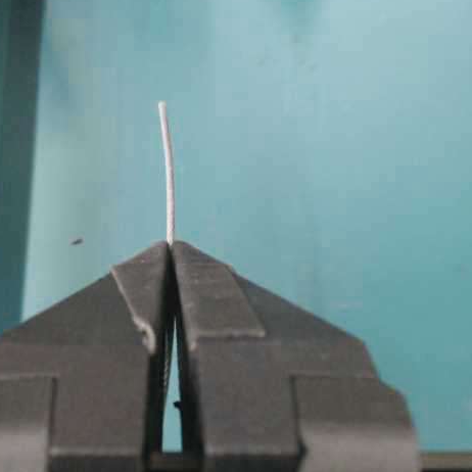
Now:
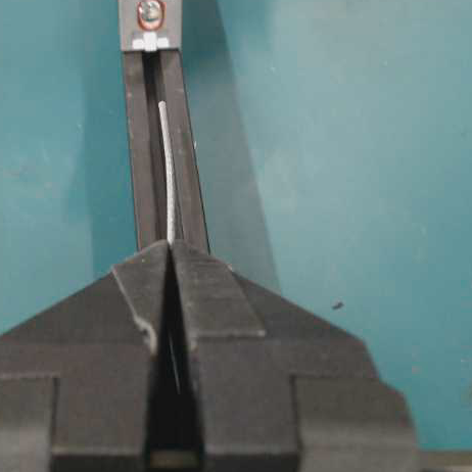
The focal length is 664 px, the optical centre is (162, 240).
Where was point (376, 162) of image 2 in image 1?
[158, 95]
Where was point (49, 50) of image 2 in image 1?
out of view
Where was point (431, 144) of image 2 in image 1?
[221, 76]
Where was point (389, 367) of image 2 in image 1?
hidden
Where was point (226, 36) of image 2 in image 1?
out of view
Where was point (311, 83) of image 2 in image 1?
[121, 1]
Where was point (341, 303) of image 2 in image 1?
[83, 240]
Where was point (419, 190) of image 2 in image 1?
[191, 127]
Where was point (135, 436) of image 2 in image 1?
on the gripper
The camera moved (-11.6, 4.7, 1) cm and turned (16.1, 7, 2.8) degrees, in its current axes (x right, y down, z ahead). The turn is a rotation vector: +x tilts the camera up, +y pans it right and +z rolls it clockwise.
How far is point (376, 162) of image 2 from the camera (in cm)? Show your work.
Match in image 1: (158, 95)
Lens distortion: small
With the camera's turn undone = (158, 95) rotated by (-16.1, -7, -2.8) degrees = (74, 286)
Parallax in x = 74 - 376 = -302 px
Pixels from centre = 74 - 162 = -88 px
Depth = (focal length * move right - pixels from centre * move ahead) / parallax = (664 * (-11.6) - (-88) * 1) / (-302) = (-7702.4 - (-88)) / (-302) = -7614.4 / (-302) = 25.2 cm
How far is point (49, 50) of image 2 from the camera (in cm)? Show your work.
Match in image 1: out of view, so can't triangulate
Depth ~ 27.6 cm
